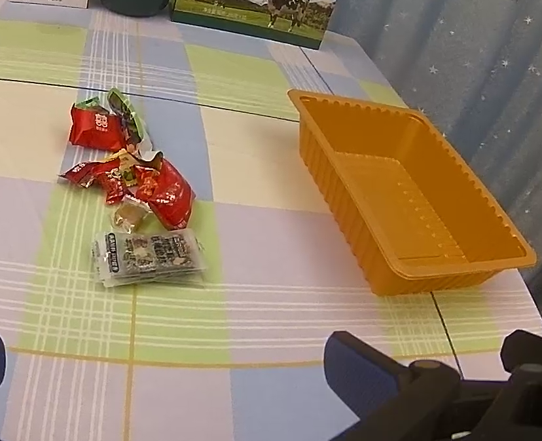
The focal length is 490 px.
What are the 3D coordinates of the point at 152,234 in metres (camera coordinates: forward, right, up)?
(0.378, -0.093, -0.011)

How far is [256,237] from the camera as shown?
0.451m

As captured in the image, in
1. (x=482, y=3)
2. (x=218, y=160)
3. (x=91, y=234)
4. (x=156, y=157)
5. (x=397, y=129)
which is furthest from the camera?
(x=482, y=3)

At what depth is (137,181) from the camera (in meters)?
0.411

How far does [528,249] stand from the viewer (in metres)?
0.480

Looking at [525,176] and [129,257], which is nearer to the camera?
[129,257]

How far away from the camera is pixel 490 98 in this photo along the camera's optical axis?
113.5 centimetres

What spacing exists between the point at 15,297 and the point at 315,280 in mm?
254

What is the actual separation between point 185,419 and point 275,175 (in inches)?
11.72

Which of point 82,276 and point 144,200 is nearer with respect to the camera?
point 82,276

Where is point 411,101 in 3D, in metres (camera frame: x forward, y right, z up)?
(1.127, 0.347, 0.280)

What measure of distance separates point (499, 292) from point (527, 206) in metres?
0.873

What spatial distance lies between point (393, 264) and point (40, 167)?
0.324 metres

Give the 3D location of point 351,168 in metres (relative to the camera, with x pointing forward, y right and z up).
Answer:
(0.593, 0.099, 0.063)

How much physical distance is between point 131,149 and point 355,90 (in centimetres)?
44.8

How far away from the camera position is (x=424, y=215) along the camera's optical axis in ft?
1.891

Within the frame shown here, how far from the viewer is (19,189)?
0.387 metres

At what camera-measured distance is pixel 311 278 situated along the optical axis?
43.6 cm

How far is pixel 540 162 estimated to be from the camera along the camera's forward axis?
1.191 meters

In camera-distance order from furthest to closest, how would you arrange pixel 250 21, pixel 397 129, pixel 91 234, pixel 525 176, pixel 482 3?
pixel 525 176, pixel 482 3, pixel 250 21, pixel 397 129, pixel 91 234

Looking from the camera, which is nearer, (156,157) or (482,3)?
(156,157)

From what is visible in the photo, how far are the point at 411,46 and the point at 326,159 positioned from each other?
68.6 cm

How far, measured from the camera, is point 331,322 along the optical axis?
0.407 meters
